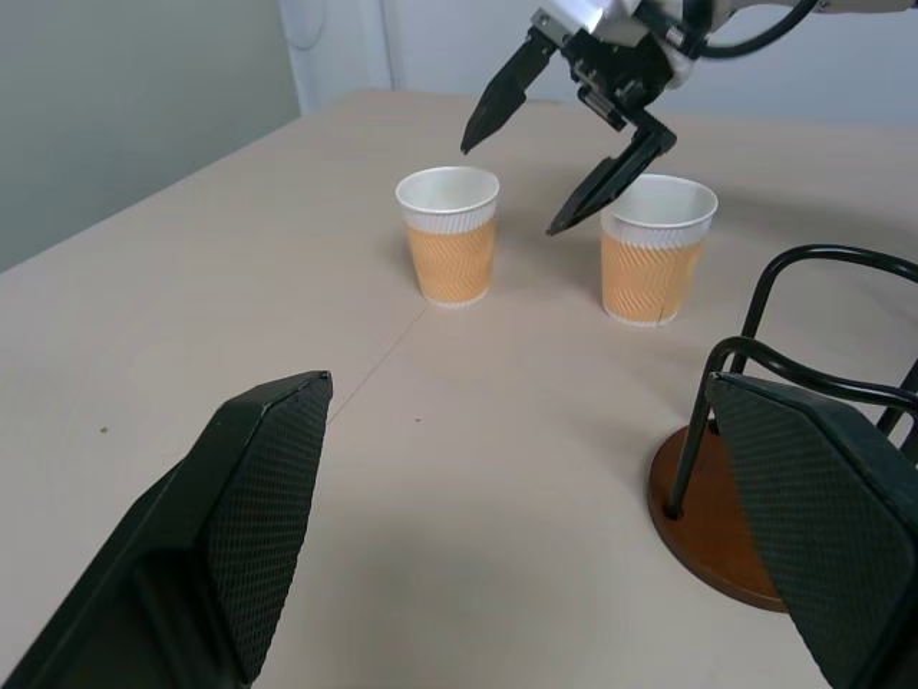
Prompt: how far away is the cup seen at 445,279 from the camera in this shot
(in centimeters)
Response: 40.5 centimeters.

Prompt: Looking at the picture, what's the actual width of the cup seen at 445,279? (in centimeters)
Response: 6.0 centimeters.

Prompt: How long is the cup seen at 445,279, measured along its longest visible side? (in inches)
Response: 3.9 inches.

